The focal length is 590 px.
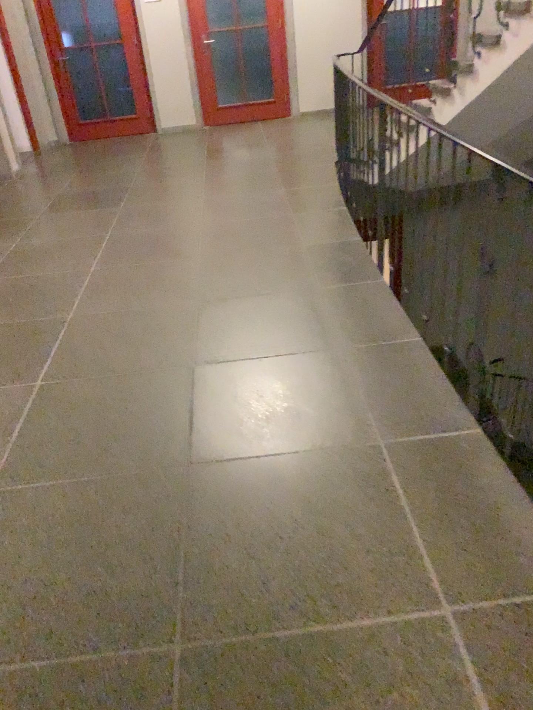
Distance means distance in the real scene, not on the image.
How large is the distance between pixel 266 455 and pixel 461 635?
865mm

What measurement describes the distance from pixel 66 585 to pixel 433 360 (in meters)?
1.63

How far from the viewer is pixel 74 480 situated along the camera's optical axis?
2059 millimetres

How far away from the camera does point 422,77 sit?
13.5 feet

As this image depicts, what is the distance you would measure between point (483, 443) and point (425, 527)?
1.45 feet

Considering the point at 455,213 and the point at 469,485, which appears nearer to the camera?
the point at 469,485

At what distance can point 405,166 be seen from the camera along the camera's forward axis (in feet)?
8.85

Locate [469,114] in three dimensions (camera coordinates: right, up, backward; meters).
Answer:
(1.26, 1.45, -3.65)

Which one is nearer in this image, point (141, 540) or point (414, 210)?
point (141, 540)

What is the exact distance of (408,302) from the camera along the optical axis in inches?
113

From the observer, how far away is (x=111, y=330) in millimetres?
3023

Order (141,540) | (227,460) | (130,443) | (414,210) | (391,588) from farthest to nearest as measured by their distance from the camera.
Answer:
(414,210) > (130,443) > (227,460) > (141,540) > (391,588)

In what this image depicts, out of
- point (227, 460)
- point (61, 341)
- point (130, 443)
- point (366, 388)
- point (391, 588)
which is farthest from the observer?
point (61, 341)

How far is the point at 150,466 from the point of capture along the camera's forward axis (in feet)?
6.84

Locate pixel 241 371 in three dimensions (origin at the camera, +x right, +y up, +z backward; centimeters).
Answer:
(-10, -11, -257)

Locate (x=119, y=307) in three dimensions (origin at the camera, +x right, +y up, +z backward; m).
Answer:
(-0.80, 0.22, -3.25)

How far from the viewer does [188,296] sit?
3297 mm

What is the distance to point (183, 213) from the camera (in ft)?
15.3

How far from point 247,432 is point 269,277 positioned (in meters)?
1.44

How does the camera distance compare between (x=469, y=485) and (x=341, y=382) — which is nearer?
(x=469, y=485)

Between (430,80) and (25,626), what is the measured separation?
3984 millimetres

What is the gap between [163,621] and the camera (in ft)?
5.08

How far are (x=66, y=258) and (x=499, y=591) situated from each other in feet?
11.3
